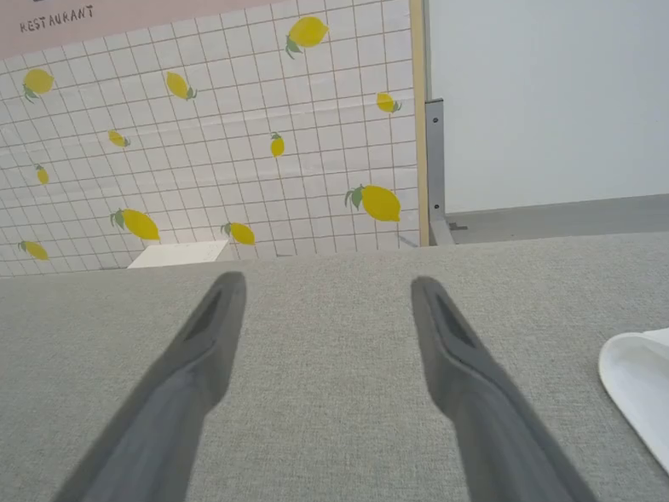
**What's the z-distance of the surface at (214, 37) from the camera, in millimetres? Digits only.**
790

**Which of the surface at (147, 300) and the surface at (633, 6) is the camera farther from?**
surface at (633, 6)

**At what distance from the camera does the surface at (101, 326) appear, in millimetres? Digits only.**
370

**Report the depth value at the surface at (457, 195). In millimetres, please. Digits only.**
1093

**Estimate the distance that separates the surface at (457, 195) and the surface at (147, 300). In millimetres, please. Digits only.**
873

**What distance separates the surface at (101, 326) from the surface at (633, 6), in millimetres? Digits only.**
1110

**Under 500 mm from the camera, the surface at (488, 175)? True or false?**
False

